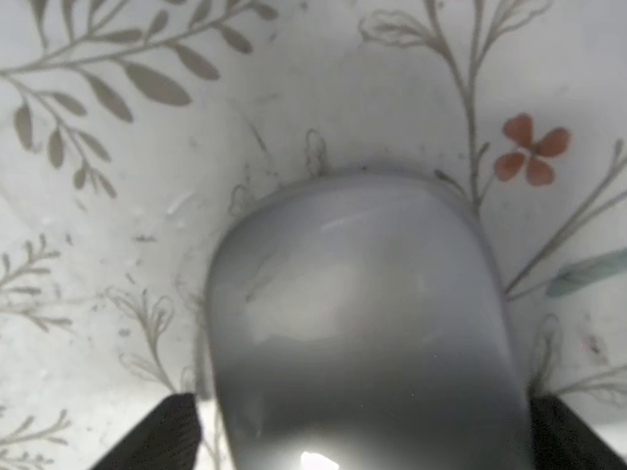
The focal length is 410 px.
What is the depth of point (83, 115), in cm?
8.1
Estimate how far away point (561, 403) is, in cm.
8.7
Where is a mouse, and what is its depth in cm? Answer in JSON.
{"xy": [372, 400], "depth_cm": 7.5}
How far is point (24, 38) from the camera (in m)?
0.078
